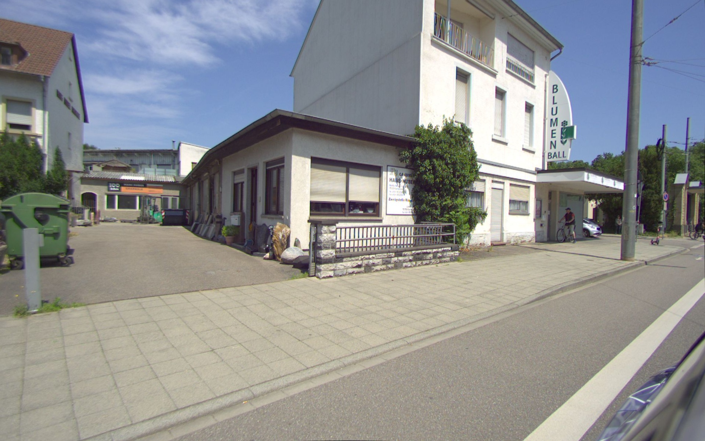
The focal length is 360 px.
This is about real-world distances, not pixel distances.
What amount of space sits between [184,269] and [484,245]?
39.0ft

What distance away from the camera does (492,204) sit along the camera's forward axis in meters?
15.5

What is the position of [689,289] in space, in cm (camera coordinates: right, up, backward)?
(736, -152, -785)

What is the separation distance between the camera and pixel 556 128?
18.5 metres

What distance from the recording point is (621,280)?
890 cm

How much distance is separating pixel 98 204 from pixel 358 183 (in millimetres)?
28070

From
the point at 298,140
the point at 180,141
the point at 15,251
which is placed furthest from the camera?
the point at 180,141

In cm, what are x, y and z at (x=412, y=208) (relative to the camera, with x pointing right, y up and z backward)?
(216, 25, -1211)

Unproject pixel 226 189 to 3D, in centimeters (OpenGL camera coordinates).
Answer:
(-483, 103, -1448)

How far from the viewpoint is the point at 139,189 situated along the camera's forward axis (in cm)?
3108

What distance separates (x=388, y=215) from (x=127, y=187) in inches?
1092

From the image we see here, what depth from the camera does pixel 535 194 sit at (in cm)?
1836

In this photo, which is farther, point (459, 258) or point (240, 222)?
point (240, 222)

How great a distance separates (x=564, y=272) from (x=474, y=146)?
255 inches

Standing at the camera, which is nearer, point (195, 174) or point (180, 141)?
point (195, 174)

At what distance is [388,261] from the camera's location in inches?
339

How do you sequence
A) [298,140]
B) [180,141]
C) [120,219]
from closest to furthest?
1. [298,140]
2. [120,219]
3. [180,141]

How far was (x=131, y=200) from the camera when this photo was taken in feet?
113

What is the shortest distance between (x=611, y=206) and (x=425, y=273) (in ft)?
105

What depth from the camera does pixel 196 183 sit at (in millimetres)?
24301

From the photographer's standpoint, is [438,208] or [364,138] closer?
[364,138]

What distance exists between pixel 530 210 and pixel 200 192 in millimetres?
18651

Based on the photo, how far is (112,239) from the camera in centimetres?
1310
